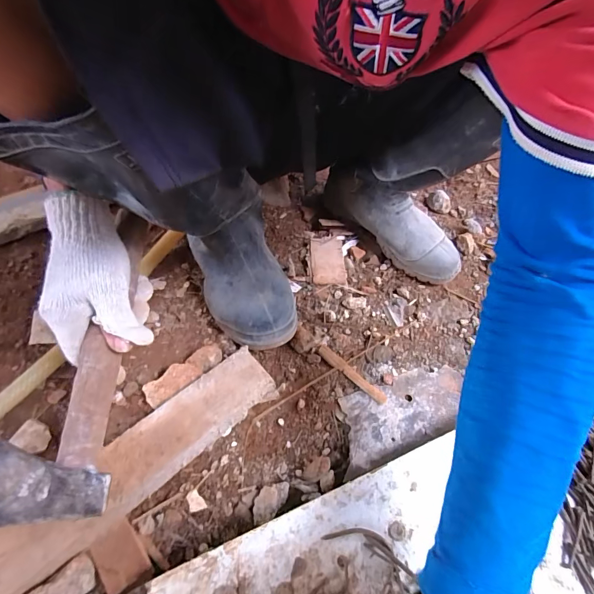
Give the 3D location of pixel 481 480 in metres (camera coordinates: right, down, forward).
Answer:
(0.109, 0.108, 0.201)

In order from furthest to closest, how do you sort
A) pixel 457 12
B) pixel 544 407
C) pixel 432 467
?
1. pixel 432 467
2. pixel 544 407
3. pixel 457 12

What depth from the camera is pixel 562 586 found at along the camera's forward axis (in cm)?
26.6

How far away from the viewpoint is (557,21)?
165 mm

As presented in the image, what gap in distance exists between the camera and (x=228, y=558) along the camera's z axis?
28.7 centimetres

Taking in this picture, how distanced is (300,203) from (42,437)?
0.457 m

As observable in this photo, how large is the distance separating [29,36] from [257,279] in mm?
287

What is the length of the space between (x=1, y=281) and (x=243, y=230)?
0.332 m

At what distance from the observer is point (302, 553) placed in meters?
0.287

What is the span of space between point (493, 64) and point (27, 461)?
0.388 m

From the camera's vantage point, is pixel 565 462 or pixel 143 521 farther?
pixel 143 521

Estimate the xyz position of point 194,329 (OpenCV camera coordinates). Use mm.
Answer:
(-128, 41, 459)

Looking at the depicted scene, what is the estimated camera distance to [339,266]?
0.521 meters

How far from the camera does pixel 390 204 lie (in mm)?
501

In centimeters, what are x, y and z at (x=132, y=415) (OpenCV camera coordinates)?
(-17.4, 12.7, 38.8)

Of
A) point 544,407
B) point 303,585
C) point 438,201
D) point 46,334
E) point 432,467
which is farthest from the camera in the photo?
point 438,201

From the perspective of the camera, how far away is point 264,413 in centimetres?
39.7

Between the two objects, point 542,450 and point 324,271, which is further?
point 324,271

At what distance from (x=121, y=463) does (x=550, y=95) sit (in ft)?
1.361

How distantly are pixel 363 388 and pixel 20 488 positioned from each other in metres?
0.311

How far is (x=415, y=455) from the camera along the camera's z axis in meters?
0.332

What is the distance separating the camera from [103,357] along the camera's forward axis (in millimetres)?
327

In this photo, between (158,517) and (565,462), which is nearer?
(565,462)
